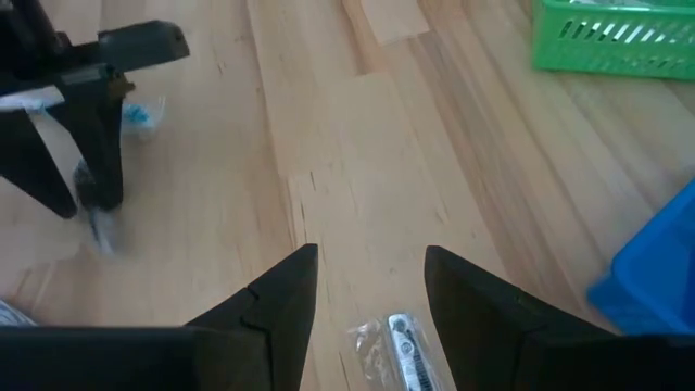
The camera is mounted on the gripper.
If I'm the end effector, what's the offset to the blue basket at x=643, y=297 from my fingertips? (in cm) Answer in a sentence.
It's 9.6 centimetres to the right, 2.2 centimetres down and 1.0 centimetres forward.
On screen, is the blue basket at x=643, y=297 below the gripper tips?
Yes.
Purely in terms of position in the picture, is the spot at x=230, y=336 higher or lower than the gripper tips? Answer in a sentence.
In the picture, the spot at x=230, y=336 appears lower than the gripper tips.
